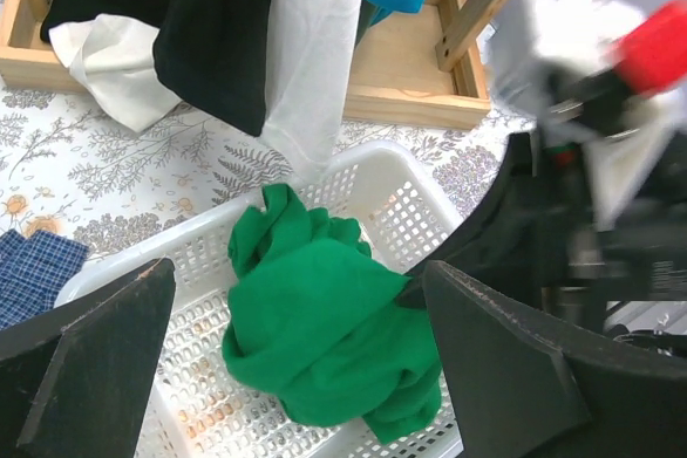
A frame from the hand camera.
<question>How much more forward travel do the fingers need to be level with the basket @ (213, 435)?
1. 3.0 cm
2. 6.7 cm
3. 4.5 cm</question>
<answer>1. 3.0 cm</answer>
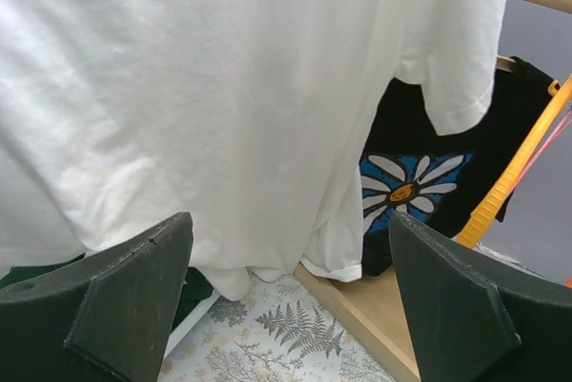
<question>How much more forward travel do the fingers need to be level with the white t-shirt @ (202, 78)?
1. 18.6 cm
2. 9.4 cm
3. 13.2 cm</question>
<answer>1. 18.6 cm</answer>
